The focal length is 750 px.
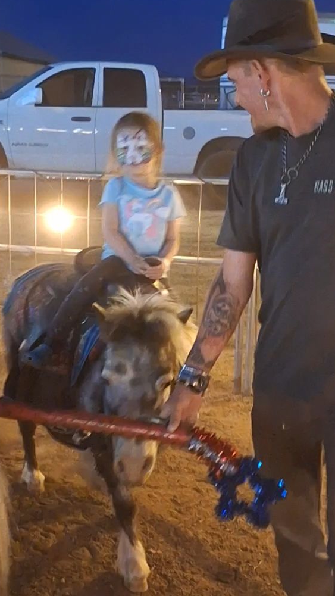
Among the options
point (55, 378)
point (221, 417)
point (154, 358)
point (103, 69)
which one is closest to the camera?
point (154, 358)

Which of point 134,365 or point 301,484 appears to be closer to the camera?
point 301,484

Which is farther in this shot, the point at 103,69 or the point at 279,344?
the point at 103,69

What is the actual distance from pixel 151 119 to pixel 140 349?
1.67 metres

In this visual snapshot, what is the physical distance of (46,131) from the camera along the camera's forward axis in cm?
1325

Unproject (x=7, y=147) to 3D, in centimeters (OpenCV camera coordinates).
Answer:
(-283, -264, 1336)

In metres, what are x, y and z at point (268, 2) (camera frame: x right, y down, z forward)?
(0.31, -0.90, 2.36)

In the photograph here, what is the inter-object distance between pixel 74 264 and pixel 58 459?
1.27 metres

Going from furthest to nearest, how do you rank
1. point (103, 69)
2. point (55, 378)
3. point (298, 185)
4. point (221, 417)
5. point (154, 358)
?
point (103, 69)
point (221, 417)
point (55, 378)
point (154, 358)
point (298, 185)

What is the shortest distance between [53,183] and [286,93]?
31.5ft

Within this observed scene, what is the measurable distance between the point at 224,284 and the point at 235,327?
0.51 ft

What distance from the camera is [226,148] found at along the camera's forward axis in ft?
45.0

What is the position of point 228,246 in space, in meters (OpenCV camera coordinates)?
(0.21, -0.18, 2.65)

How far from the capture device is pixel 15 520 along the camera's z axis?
156 inches

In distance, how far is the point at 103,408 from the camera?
134 inches

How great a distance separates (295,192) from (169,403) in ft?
2.70

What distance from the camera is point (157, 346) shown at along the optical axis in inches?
127

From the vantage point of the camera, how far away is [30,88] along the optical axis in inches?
525

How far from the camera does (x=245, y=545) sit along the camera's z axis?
3822mm

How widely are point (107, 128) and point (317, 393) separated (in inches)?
460

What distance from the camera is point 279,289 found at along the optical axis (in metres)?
2.40

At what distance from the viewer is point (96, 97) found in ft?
43.9
